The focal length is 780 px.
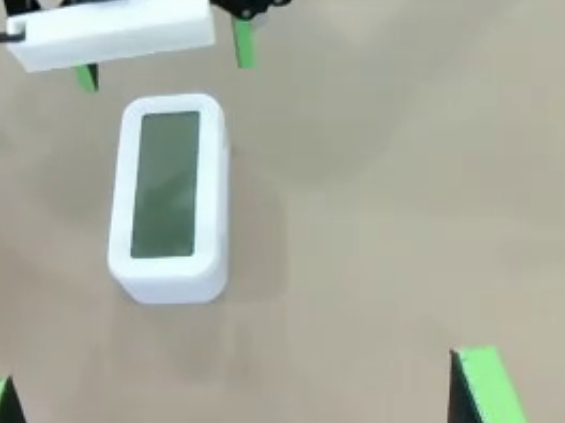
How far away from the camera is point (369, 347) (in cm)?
48.3

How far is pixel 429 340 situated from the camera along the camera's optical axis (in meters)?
0.48

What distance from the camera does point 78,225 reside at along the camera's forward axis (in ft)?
1.76

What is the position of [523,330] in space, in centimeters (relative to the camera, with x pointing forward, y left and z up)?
(48.0, -15.5, -7.7)

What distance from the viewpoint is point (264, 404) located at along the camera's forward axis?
1.544ft

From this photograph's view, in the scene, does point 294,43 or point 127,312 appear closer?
point 127,312

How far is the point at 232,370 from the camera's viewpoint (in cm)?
48.2

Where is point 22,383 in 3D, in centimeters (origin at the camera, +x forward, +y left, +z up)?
(48.4, 16.9, -11.5)

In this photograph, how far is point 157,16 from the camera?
0.27 m

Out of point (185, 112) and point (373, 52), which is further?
point (373, 52)

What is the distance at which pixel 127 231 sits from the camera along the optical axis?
48.0cm

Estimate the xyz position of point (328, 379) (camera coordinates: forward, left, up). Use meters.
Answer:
(0.475, -0.029, -0.104)

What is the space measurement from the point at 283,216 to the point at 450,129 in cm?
13.8

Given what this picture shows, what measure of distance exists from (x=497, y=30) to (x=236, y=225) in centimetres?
26.1

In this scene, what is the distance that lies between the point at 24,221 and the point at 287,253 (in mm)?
193

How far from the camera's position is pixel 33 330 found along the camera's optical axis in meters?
0.50

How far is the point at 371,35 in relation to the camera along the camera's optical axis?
0.60 m

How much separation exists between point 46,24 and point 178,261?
0.732ft

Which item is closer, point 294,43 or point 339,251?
point 339,251

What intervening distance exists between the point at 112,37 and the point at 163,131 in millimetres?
239

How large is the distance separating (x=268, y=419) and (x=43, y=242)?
203 millimetres
